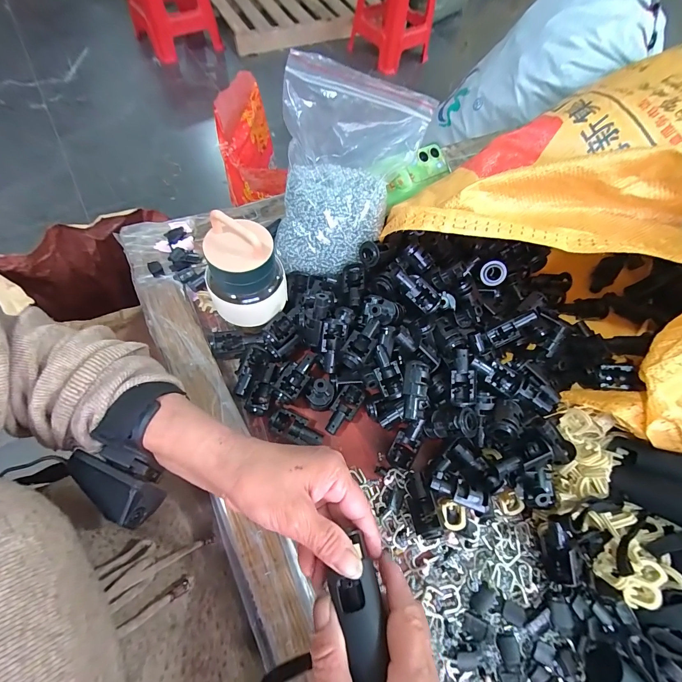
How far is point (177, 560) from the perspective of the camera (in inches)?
10.01

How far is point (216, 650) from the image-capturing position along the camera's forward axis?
242 millimetres

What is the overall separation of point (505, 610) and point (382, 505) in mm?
125

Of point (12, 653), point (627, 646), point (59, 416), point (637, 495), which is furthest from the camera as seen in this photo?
point (637, 495)

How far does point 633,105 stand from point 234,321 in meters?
0.554

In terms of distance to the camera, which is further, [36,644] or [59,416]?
[59,416]

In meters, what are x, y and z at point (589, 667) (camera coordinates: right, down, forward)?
(0.199, 0.261, 0.260)

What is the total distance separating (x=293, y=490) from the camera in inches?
7.75

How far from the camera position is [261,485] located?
0.633 feet

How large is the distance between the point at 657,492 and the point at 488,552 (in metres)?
0.158

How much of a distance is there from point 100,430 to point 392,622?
21.1cm

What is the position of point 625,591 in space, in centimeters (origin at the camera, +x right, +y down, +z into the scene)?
(23.7, 20.9, 27.0)

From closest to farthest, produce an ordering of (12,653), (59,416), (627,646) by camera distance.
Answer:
(12,653)
(59,416)
(627,646)

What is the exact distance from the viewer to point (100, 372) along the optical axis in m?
0.224

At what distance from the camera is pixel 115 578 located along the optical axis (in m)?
0.213

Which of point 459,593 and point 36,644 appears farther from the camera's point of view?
point 459,593

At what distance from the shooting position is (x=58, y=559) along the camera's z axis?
17.0 centimetres

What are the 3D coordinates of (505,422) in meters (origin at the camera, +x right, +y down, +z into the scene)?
(0.149, 0.074, 0.294)

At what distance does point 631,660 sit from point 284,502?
30.9cm

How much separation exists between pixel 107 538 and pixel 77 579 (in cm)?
7.0

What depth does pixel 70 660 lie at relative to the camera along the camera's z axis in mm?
149

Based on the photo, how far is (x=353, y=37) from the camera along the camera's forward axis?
6.665 feet

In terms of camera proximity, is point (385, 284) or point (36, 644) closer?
point (36, 644)
